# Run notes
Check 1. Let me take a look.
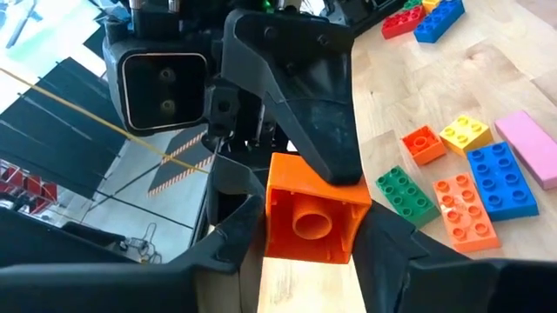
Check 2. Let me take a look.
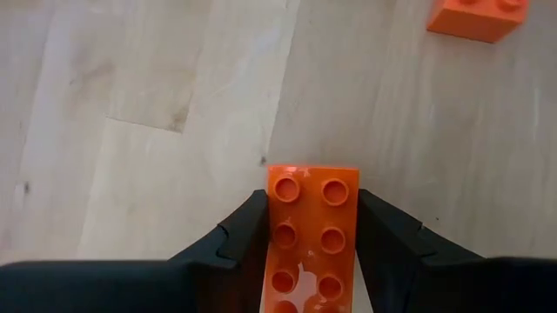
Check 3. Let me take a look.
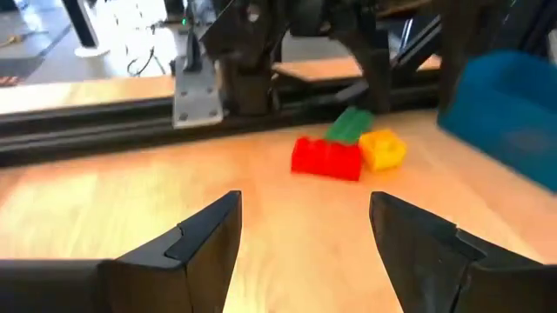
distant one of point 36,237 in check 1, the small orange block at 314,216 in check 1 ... point 36,237 in check 1
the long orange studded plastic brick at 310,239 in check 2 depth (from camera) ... 10 centimeters
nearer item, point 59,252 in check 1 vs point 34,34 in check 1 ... point 59,252 in check 1
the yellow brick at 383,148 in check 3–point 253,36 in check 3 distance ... 15 centimeters
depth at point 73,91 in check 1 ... 456 centimeters
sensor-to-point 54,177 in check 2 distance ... 16 centimeters
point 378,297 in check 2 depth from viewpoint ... 8 centimeters
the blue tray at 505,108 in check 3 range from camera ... 26 centimeters
